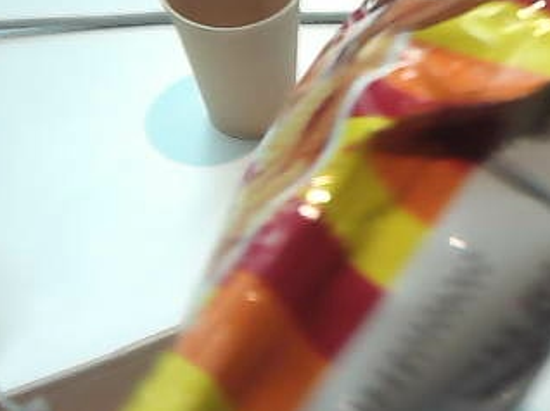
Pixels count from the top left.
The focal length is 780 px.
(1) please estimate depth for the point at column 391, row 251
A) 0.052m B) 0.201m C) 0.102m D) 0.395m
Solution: C
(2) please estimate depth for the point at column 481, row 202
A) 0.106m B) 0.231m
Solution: A
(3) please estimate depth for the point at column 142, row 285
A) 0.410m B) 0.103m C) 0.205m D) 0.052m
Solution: A
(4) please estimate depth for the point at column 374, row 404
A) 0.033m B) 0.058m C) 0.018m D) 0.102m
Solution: D
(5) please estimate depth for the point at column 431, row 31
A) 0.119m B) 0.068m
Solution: A
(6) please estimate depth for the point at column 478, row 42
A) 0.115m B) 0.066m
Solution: A
